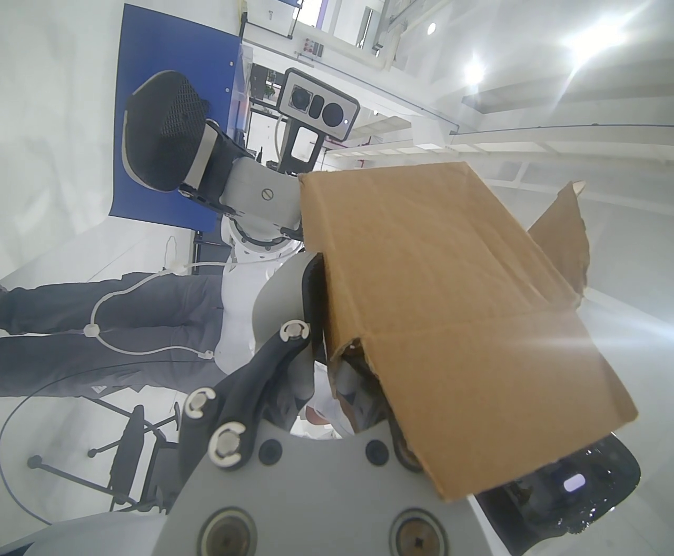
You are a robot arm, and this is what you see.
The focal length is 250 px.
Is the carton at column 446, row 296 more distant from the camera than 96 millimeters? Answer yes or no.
No.
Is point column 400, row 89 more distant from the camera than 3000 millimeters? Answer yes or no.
Yes.
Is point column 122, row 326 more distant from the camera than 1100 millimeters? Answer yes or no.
No.
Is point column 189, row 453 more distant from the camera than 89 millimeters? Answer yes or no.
No.
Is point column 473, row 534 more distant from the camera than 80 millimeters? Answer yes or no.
No.
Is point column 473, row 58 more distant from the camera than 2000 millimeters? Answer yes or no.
Yes.
